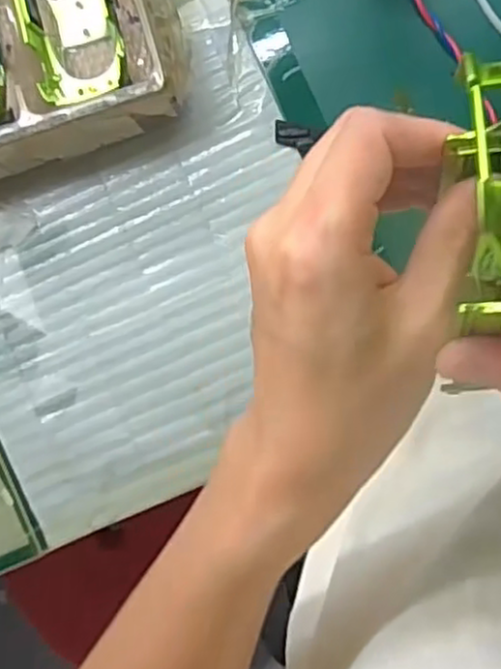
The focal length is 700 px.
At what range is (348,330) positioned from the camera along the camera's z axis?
0.620 feet

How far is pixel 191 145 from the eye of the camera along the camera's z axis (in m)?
0.480

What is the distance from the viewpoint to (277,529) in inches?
8.84

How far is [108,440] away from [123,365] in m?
0.053

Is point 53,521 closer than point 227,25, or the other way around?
point 227,25

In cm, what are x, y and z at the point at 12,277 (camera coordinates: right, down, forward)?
(-16.9, -4.5, 51.3)

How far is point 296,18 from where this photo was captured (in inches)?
17.99

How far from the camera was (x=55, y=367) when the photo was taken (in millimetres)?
521

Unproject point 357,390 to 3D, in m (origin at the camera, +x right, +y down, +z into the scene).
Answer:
(0.029, 0.013, 0.197)

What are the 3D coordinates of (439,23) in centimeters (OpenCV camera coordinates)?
(13.0, -21.2, 44.5)

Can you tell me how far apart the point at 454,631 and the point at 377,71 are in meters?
0.350

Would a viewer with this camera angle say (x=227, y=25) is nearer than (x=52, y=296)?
Yes

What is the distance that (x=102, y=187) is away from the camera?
490 mm

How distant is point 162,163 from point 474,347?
1.132 feet

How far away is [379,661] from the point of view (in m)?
0.251

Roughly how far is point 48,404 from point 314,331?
1.228 feet

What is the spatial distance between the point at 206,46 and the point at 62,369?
24.9 cm

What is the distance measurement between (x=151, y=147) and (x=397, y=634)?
1.148ft

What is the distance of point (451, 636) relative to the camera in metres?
0.239

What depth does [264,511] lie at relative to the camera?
224 millimetres
